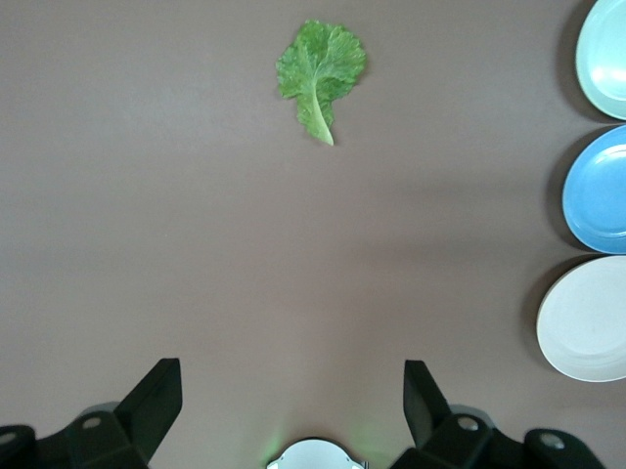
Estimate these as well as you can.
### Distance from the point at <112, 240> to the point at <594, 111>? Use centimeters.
Estimated: 78.1 cm.

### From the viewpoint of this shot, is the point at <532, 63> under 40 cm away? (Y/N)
N.

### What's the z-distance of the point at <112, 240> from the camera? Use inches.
It's 24.8 in away.

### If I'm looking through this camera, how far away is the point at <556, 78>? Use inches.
The depth is 21.6 in.

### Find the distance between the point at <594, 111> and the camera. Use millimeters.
Roughly 559 mm from the viewpoint.

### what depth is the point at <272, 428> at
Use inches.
It's about 28.1 in away.

